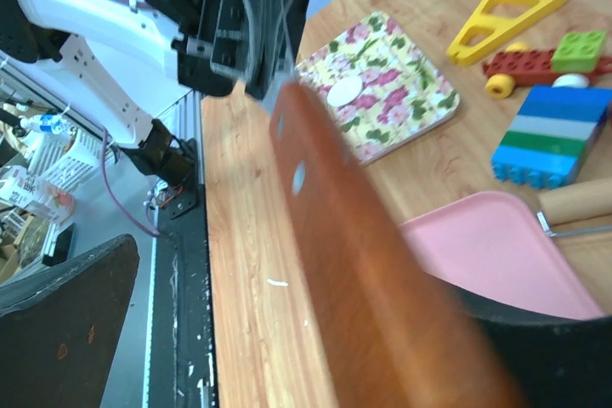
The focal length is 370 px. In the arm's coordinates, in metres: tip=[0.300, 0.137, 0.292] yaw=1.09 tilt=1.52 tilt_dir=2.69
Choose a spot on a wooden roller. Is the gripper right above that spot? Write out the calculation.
Wooden roller: pixel (586, 200)
Going straight down, the gripper lands at: (412, 373)
Error right in the picture ≈ 0.177 m
Error up in the picture ≈ 0.108 m
Picture right, in the arm's axes = (cos(yaw), sin(yaw)) = (cos(1.09), sin(1.09)) = (0.462, 0.887)
Picture up, in the arm's axes = (-sin(yaw), cos(yaw)) = (-0.887, 0.462)
Move = error right * picture right + error up * picture up = 0.177 * (0.462, 0.887) + 0.108 * (-0.887, 0.462) = (-0.014, 0.207) m
Goal = tip + move = (0.300, 0.137) + (-0.014, 0.207) = (0.286, 0.344) m
Length of the move = sqrt((-0.014)^2 + 0.207^2) = 0.207 m
Lined up (within 0.02 m)? 0.207 >= 0.02, so no
